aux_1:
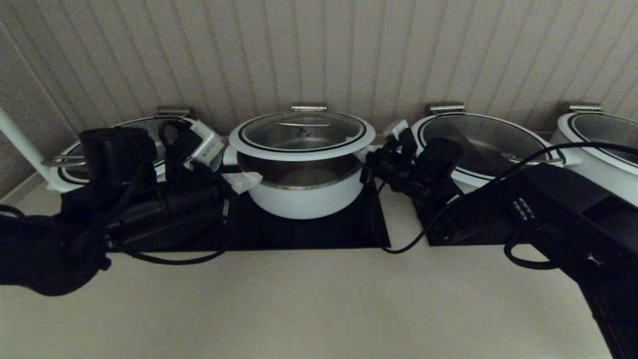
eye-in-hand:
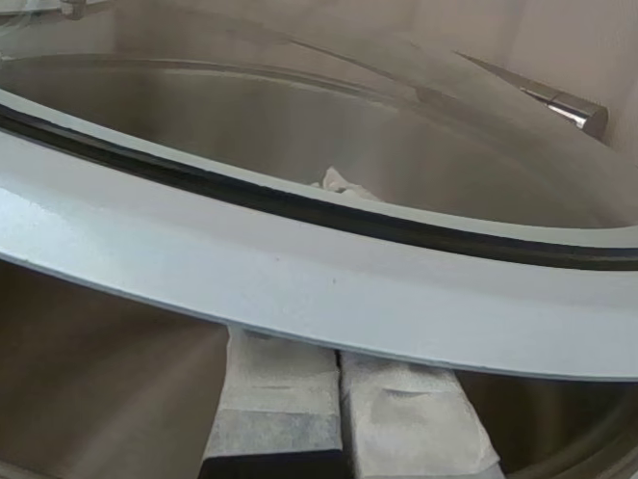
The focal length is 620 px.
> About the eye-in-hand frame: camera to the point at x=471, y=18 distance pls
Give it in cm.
39.7 centimetres.
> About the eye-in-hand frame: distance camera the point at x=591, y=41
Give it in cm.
34.8 centimetres.
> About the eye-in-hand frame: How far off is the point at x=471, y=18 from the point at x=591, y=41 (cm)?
7.9 centimetres.
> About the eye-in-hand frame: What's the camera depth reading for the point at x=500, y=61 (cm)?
38.7 centimetres.
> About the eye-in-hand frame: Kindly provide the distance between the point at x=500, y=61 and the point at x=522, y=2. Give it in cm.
3.5 centimetres.
